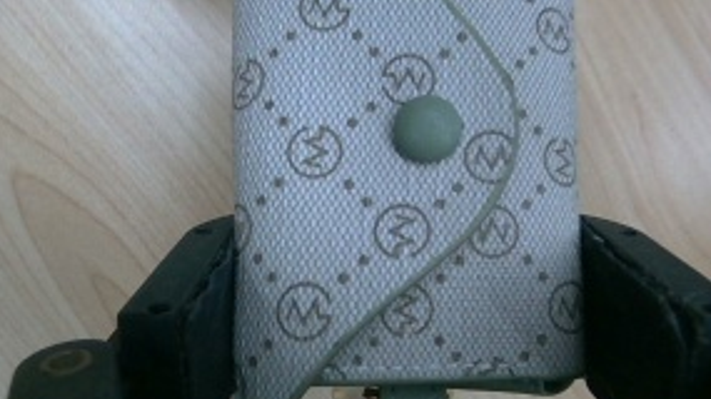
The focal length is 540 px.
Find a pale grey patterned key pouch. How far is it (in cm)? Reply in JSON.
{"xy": [402, 153], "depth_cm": 8.2}
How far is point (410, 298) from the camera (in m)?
0.082
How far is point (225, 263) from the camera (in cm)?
8.1
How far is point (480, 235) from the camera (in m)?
0.083
